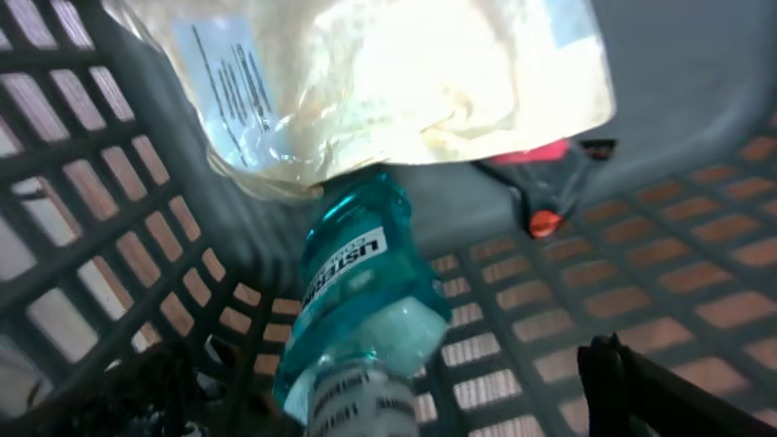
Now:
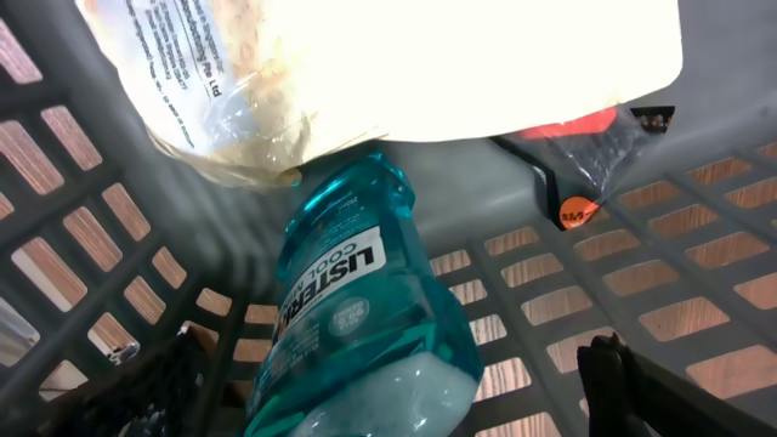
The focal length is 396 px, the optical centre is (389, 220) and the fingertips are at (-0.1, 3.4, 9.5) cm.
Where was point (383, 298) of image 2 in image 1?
[383, 267]
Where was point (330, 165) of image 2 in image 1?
[346, 184]
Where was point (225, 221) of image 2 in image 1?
[257, 229]
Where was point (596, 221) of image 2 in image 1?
[560, 231]
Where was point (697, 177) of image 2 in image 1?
[642, 196]
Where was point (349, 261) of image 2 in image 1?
[360, 250]
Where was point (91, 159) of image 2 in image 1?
[162, 177]
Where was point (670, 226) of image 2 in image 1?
[617, 234]
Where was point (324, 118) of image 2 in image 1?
[343, 145]
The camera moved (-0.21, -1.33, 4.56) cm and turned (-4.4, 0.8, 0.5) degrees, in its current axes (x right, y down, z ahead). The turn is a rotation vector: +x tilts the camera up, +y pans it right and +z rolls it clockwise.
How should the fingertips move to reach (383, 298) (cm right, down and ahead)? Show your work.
Same point in image 1: (383, 267)
Lens distortion: small
Corrected for the turn = (383, 267) rotated by (4.4, -0.8, -0.5) degrees = (378, 236)
Shift in y = 236 - 298 = -62 px
Pixels from centre = 236 - 220 = 16 px
Depth = (focal length * move down - pixels from centre * move ahead) / shift = (396 * (-1.33) - 16 * 4.56) / (-62) = (-526.68 - 72.96) / (-62) = -599.64 / (-62) = 9.7 cm
Right of the camera = (x - centre x) * depth / focal length = (383 - 389) * 9.7 / 396 = -0.1 cm
Down from the camera = (y - centre y) * depth / focal length = (298 - 220) * 9.7 / 396 = 1.9 cm
Offset = (right, down, depth) - fingertips = (-0.1, 1.9, 9.7) - (-0.1, 3.4, 9.5) = (0.0, -1.5, 0.2) cm
Would the fingertips close on that exact spot? maybe
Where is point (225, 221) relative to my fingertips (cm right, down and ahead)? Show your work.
Same point in image 1: (257, 229)
Lens distortion: small
Corrected for the turn = (257, 229) rotated by (4.4, -0.8, -0.5) degrees = (251, 200)
Shift in x = 251 - 225 = 26 px
Pixels from centre = 251 - 389 = -138 px
Depth = (focal length * move right - pixels from centre * move ahead) / shift = (396 * (-0.21) - (-138) * 4.56) / 26 = (-83.16 - (-629.28)) / 26 = 546.12 / 26 = 21.0 cm
Right of the camera = (x - centre x) * depth / focal length = (225 - 389) * 21.0 / 396 = -8.7 cm
Down from the camera = (y - centre y) * depth / focal length = (221 - 220) * 21.0 / 396 = 0.1 cm
Offset = (right, down, depth) - fingertips = (-8.7, 0.1, 21.0) - (-0.1, 3.4, 9.5) = (-8.6, -3.3, 11.5) cm
Would the fingertips close on that exact spot? no
